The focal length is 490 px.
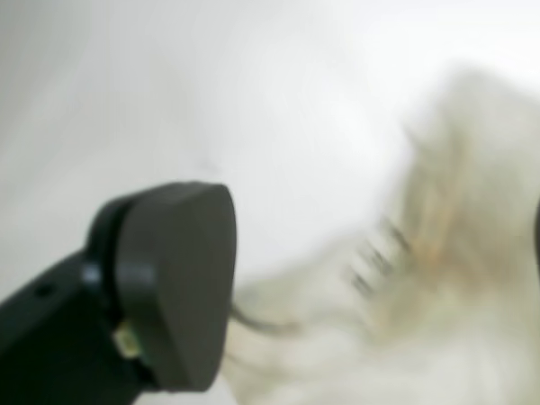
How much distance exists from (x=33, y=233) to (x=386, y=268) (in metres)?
0.234

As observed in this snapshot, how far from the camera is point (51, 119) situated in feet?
1.237

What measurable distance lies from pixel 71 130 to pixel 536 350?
12.39 inches

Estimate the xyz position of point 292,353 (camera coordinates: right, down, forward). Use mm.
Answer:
(11, 70, 229)

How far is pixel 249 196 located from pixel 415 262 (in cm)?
10.1

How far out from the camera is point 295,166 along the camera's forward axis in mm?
270

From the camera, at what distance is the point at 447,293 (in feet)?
0.676

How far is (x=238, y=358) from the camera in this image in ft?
0.797

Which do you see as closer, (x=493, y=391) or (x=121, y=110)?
(x=493, y=391)

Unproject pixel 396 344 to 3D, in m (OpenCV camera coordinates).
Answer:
(0.056, 0.063, 0.209)

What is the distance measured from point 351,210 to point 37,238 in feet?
0.685

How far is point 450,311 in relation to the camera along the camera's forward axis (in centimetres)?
20.2

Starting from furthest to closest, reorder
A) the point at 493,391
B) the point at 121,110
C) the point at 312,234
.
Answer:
the point at 121,110
the point at 312,234
the point at 493,391

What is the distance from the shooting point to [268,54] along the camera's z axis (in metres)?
0.304

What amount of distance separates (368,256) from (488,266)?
0.056 meters

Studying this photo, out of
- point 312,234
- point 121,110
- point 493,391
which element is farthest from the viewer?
point 121,110

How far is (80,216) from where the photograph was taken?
13.19 inches

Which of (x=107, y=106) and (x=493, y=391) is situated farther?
(x=107, y=106)

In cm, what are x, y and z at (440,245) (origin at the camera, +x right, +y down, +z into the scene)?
(7.7, 1.9, 21.4)

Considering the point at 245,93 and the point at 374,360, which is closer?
the point at 374,360

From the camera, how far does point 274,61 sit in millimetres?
300

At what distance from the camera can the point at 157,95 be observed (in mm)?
337

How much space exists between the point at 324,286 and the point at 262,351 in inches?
1.67
